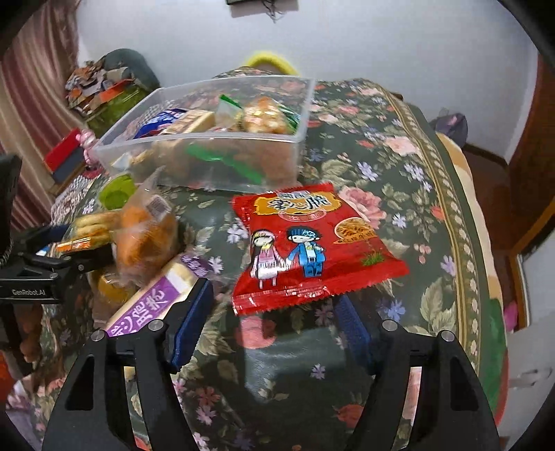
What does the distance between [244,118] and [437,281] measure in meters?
0.211

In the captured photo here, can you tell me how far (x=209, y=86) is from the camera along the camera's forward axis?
0.822 ft

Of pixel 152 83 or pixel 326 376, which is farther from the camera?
pixel 152 83

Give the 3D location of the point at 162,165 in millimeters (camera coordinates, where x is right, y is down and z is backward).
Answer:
(-116, -69, -199)

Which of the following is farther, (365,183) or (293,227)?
(365,183)

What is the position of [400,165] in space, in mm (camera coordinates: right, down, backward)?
(151, -76, -210)

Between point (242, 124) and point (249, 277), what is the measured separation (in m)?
0.136

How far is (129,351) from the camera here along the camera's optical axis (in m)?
0.059

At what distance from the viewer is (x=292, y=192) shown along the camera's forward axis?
157 millimetres

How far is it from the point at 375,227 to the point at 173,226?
164mm

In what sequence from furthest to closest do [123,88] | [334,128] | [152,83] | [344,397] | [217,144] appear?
1. [152,83]
2. [123,88]
3. [334,128]
4. [217,144]
5. [344,397]

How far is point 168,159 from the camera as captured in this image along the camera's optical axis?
7.45 inches

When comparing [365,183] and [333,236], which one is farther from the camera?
[365,183]

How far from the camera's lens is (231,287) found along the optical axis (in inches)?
5.95

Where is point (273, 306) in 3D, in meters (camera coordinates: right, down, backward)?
(0.001, 0.036, -0.097)

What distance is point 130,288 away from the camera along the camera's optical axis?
13.3 centimetres

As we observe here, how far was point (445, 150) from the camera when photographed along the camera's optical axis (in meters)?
0.227

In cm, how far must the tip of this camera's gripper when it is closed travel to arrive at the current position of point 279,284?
3.1

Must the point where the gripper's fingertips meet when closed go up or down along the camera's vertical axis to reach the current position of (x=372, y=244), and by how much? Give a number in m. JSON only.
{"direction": "up", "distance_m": 0.029}

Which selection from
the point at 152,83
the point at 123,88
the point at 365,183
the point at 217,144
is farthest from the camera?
the point at 152,83

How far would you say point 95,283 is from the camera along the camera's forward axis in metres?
0.122

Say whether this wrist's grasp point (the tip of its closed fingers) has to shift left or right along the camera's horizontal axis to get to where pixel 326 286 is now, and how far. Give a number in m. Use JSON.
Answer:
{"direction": "right", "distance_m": 0.026}

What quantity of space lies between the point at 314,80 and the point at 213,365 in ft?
0.994

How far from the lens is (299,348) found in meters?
0.124

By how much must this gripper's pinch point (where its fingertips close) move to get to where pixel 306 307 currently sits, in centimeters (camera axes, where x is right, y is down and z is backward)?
(2.3, 1.7, -1.1)

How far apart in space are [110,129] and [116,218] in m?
0.178

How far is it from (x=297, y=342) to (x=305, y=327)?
0.039ft
